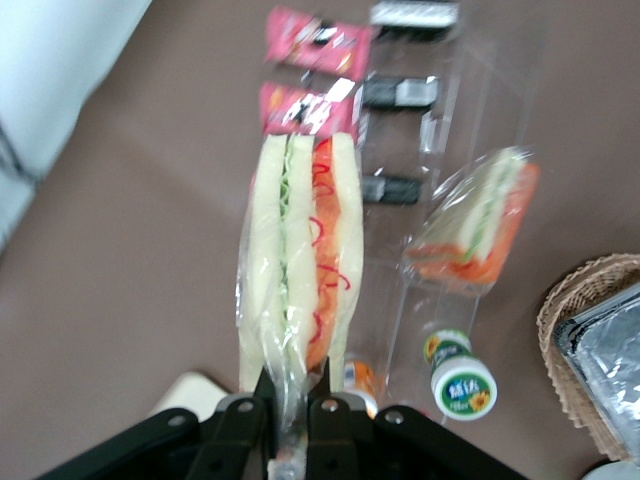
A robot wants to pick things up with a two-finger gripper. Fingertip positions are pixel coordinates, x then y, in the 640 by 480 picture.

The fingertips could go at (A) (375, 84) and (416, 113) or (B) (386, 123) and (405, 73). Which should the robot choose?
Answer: B

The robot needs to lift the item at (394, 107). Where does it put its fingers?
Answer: [[394, 122], [397, 72]]

